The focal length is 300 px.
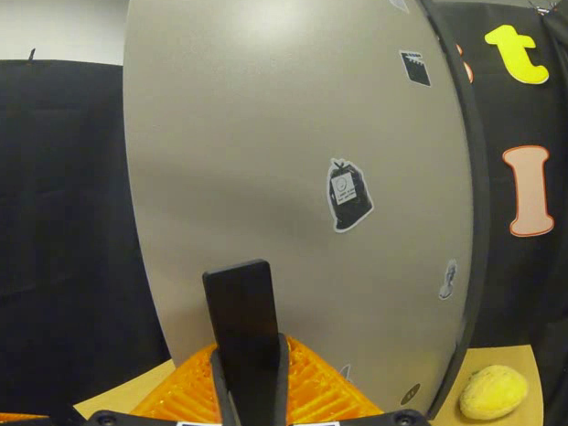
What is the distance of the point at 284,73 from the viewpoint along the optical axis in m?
0.156

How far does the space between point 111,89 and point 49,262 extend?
88.1cm

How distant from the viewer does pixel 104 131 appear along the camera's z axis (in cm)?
102.5

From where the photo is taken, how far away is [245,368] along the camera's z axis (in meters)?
0.128

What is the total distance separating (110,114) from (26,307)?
0.982 m

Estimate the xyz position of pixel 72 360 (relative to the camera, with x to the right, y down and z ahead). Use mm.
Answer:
(-871, 706, 839)

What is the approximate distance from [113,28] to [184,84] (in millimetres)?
1596

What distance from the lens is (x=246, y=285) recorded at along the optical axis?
0.130 meters

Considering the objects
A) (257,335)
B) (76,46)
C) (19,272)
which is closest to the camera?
(257,335)

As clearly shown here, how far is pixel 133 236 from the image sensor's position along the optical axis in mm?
1121

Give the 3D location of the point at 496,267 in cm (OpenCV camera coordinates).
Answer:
(68.2, 18.7, 74.1)

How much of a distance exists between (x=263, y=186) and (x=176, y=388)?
4.59 inches

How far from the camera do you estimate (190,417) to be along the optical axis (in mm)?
72

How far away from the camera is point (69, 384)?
798mm

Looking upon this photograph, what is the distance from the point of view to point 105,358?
0.948 m

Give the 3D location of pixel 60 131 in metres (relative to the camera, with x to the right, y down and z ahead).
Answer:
(-0.876, -0.383, 0.876)

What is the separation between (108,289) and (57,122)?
81.2 centimetres

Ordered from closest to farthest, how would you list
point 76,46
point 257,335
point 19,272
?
point 257,335, point 19,272, point 76,46

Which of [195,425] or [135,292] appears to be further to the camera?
[135,292]

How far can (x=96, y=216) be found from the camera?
1.003 m

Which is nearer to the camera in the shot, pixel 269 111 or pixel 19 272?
pixel 269 111

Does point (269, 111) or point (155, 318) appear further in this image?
point (155, 318)

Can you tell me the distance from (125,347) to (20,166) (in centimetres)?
97.3
